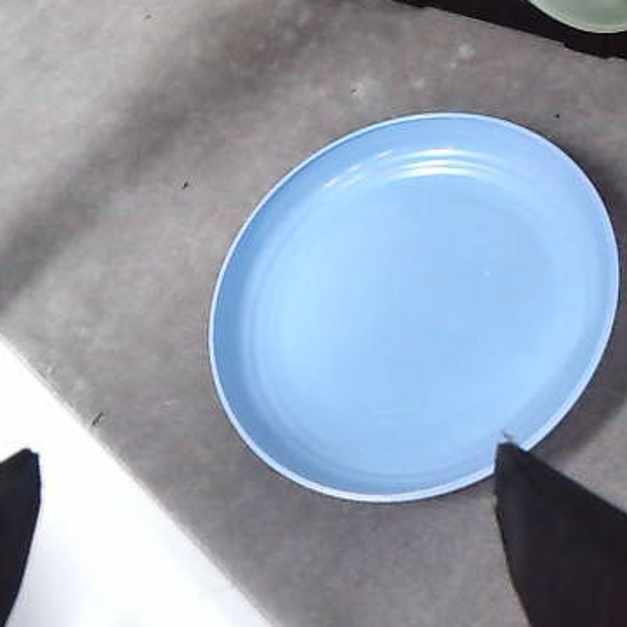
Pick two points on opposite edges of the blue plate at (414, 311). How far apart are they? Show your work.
Real span ≈ 19.6 cm
Edges: (234, 426), (591, 188)
Span in the image = √((591 - 234)² + (426 - 188)²) = 429 px
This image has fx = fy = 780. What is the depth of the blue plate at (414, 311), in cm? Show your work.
Distance from the camera = focal length × real span / span in the image = 780 × 19.6 / 429 = 35.6 cm
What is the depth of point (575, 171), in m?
0.35
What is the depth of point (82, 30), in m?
0.64
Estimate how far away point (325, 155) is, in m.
0.42
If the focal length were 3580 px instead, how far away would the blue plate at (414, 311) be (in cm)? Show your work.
Distance from the camera = focal length × real span / span in the image = 3580 × 19.6 / 429 = 163.6 cm
